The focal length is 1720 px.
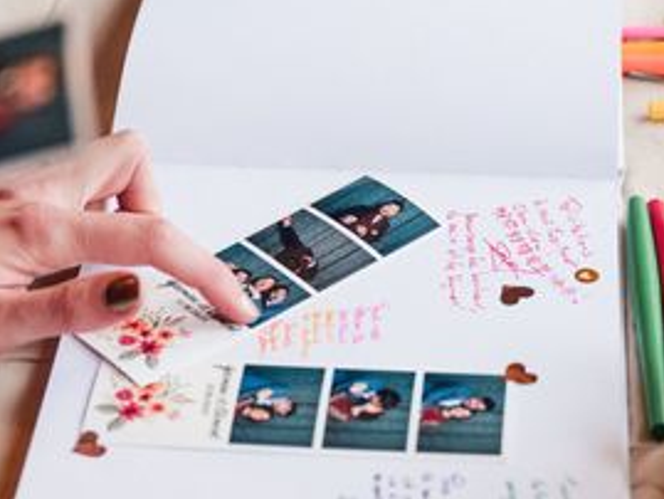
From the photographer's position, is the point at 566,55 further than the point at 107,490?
Yes

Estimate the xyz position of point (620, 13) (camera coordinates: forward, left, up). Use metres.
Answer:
(0.99, -0.17, 0.14)

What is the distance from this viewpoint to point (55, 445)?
74cm

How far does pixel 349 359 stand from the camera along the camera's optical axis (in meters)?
0.78

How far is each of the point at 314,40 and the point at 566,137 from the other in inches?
6.4

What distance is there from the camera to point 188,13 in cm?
100

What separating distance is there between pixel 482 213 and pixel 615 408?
6.0 inches

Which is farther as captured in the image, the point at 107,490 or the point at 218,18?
the point at 218,18

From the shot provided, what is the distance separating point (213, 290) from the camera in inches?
31.2

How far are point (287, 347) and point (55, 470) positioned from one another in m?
0.12

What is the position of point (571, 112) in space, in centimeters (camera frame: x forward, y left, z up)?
(91, -13, 7)

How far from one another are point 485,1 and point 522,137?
13cm

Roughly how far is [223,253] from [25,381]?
4.6 inches

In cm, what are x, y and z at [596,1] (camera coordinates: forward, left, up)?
(99, -15, 14)

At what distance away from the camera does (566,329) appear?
785 mm

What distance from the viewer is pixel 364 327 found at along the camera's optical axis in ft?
2.61

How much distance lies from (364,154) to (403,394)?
0.19 metres

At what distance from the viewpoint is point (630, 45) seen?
3.19 ft

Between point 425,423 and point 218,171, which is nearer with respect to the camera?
point 425,423

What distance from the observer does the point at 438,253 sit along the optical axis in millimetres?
835

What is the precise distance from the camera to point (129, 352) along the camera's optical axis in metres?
0.79
